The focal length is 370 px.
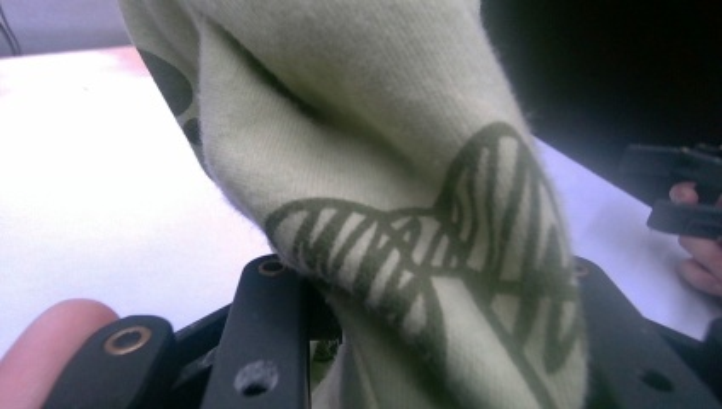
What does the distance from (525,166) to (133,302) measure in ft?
0.685

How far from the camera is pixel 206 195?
25.8 centimetres

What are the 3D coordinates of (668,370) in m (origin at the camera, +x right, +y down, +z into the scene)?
(0.046, 0.025, 0.055)

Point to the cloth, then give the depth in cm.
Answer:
(383, 171), 6.5 cm

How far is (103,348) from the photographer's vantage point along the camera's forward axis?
0.204 ft

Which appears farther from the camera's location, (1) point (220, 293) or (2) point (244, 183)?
(1) point (220, 293)

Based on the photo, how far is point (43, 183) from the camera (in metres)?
0.230

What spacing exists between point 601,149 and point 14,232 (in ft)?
1.832

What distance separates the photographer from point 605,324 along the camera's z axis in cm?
6.5

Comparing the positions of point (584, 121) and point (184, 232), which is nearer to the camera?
point (184, 232)

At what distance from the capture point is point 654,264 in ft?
1.101

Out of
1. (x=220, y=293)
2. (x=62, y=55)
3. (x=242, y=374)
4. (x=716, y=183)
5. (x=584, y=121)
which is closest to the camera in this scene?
(x=242, y=374)

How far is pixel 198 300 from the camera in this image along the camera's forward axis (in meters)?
0.204

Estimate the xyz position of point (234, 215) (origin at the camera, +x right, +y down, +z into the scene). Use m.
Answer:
(-0.087, 0.007, 0.252)

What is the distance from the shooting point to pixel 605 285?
3.03 inches

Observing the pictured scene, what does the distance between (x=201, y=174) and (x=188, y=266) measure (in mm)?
81

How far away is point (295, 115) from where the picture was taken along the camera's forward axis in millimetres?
68
